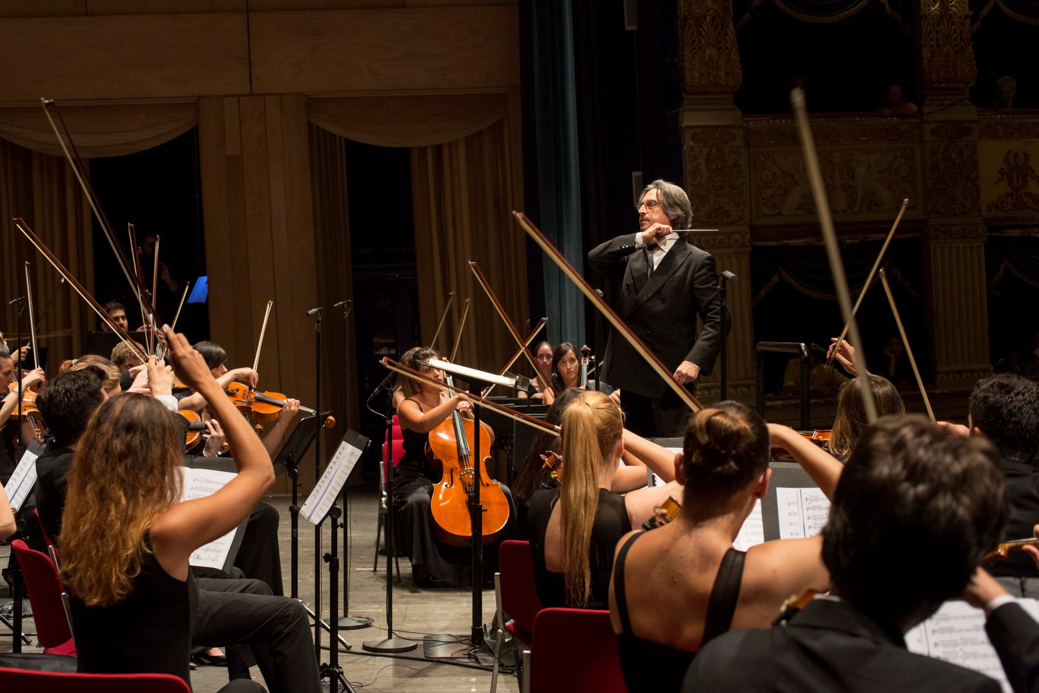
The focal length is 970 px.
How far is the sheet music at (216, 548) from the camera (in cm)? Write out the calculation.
Edges: (207, 469), (207, 567)
Real size ≈ 28.2 cm
Size in the image = 567 - 469 = 98 px
Depth = focal length · real size / size in the image = 970 · 28.2 / 98 = 279.1 cm
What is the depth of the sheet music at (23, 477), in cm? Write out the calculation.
Edges: (38, 456), (10, 507)
Real size ≈ 20.0 cm
Size in the image = √((38 - 10)² + (507 - 456)²) = 58 px
Depth = focal length · real size / size in the image = 970 · 20.0 / 58 = 334.5 cm
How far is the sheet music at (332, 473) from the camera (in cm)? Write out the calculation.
Edges: (360, 434), (308, 521)
Real size ≈ 30.8 cm
Size in the image = √((360 - 308)² + (521 - 434)²) = 101 px
Depth = focal length · real size / size in the image = 970 · 30.8 / 101 = 295.8 cm
